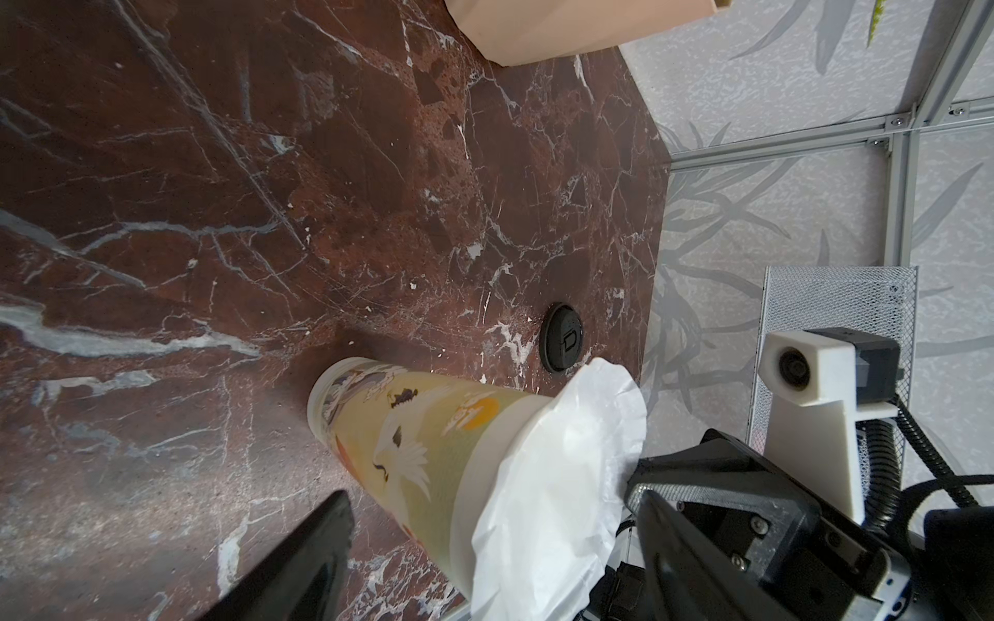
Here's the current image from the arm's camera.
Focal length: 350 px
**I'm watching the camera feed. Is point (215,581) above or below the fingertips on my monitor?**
below

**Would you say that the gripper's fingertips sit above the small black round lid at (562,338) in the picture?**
no

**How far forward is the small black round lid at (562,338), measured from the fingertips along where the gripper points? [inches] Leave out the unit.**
12.3

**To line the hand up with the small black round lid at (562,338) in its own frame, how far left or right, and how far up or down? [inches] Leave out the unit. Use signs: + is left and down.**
[-3.4, 5.5]

